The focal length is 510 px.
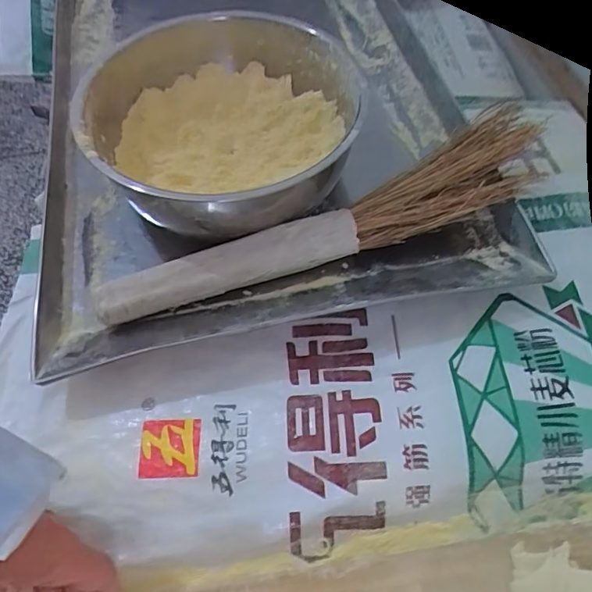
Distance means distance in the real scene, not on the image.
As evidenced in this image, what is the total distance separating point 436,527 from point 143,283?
291mm

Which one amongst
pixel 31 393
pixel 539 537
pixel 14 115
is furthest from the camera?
pixel 14 115

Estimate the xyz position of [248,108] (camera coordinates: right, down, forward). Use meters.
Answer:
(-0.052, -0.208, 0.562)

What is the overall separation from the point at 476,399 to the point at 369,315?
0.11 m

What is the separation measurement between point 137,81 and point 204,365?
0.35m

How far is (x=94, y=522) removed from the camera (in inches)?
14.32

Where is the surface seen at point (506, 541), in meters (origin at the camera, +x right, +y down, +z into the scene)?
(0.140, 0.163, 0.337)

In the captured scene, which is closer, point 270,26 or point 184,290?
point 184,290

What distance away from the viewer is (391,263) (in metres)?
0.45

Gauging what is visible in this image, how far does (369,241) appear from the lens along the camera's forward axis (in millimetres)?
440

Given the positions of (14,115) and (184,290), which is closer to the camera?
(184,290)

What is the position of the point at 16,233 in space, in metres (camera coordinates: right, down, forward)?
(-0.972, -0.216, 1.768)

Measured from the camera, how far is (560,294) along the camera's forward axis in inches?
16.39

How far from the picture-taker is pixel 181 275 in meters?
0.42

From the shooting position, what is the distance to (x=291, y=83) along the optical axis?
550 millimetres

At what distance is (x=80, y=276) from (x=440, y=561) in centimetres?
37.7

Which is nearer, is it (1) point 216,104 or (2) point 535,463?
(2) point 535,463

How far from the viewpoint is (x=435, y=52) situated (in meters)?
0.68

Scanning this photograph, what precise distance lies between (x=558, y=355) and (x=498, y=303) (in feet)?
0.20

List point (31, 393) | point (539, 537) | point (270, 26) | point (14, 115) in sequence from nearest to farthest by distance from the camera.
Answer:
1. point (539, 537)
2. point (31, 393)
3. point (270, 26)
4. point (14, 115)

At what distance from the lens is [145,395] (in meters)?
0.41

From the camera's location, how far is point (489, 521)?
365mm

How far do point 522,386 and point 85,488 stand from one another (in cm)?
33.3
